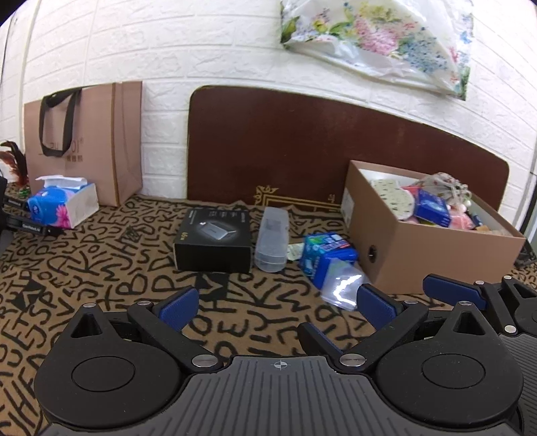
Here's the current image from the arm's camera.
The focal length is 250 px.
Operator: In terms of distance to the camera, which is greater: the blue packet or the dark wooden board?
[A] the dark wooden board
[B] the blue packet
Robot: A
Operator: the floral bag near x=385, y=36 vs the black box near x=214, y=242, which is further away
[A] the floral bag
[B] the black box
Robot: A
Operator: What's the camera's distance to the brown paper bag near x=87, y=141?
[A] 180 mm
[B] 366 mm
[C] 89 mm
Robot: B
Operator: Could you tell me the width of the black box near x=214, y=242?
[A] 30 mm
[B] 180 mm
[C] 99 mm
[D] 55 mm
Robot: C
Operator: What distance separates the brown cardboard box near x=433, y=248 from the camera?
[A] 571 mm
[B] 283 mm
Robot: B
